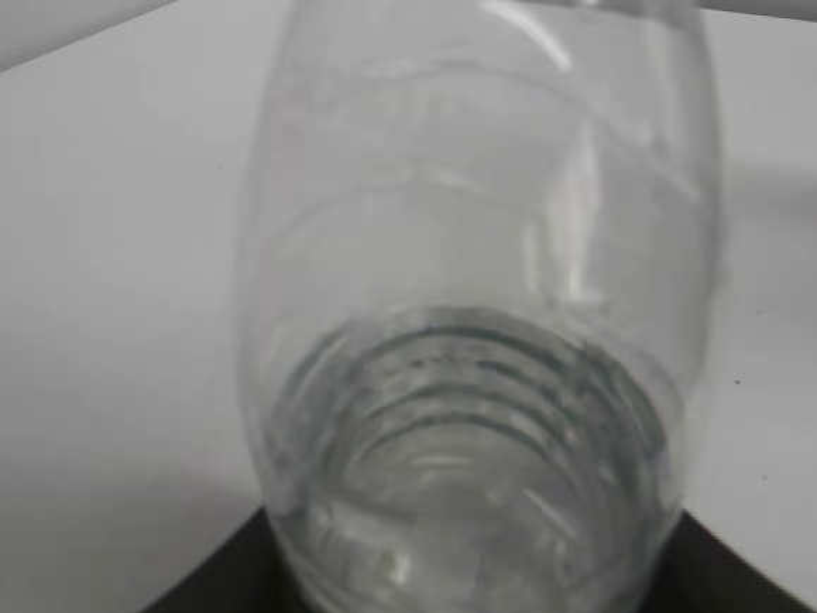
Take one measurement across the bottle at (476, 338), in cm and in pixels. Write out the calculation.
Physical span ≈ 17.1 cm
Edge pixels: (239, 338), (704, 338)
Apparent span = 704 - 239 = 465 px
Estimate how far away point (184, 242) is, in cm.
29.5
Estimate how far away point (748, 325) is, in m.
0.26
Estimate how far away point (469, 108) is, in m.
0.41
